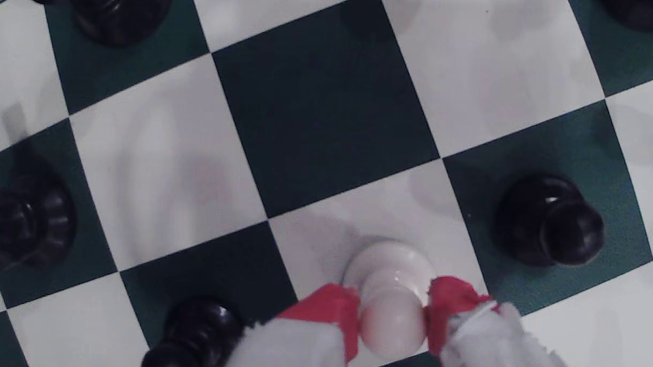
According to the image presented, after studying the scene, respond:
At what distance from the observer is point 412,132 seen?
0.435 ft

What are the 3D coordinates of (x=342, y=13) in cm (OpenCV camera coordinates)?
(0.3, -3.5, 13.3)

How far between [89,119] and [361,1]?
0.215 ft

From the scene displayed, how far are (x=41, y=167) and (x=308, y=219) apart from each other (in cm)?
6.5

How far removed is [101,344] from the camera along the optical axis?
143mm

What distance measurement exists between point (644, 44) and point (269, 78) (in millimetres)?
81

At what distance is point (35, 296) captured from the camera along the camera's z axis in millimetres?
144

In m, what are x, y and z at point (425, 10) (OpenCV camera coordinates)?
(0.020, -0.035, 0.131)

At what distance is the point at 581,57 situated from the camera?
0.419ft

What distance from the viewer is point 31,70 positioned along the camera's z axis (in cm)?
14.2

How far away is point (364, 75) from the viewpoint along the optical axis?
133 mm

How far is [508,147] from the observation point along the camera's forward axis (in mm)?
130

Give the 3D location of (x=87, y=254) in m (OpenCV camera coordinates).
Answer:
(-0.055, 0.016, 0.142)

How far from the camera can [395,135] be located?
0.133m

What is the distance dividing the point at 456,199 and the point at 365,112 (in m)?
0.025

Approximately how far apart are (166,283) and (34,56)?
6.3 cm

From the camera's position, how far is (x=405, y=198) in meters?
0.133

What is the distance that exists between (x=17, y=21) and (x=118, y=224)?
5.8 cm
